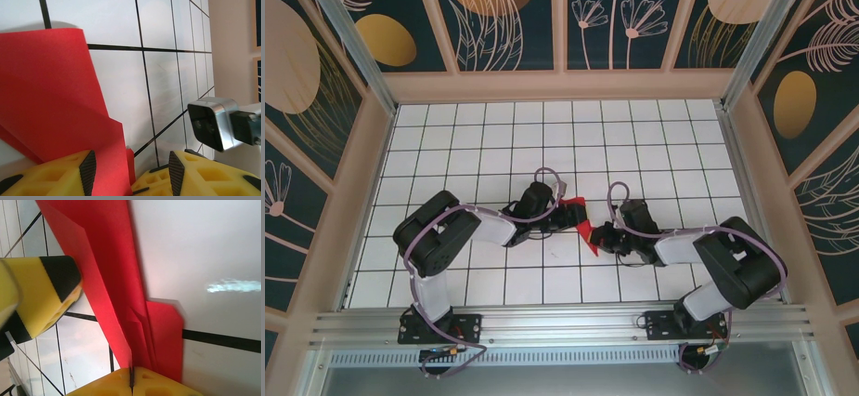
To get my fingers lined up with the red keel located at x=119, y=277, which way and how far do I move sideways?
0.7 cm left
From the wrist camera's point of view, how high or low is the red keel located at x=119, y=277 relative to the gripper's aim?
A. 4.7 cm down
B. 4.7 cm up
B
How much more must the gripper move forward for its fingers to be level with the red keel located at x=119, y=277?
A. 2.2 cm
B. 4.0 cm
A
